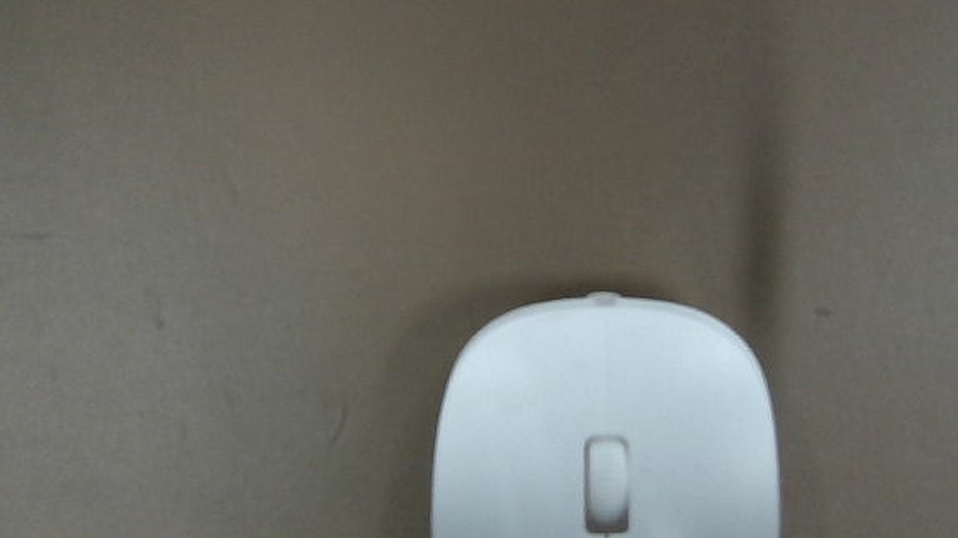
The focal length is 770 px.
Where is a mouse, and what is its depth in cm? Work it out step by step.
Pixel: (605, 455)
Edge pixels: (432, 502), (778, 502)
Size in the image = 778 - 432 = 346 px
True size ≈ 5.8 cm
Depth = focal length · true size / size in the image = 770 · 5.8 / 346 = 12.9 cm
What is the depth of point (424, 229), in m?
0.14
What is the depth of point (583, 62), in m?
0.13
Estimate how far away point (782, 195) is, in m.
0.13
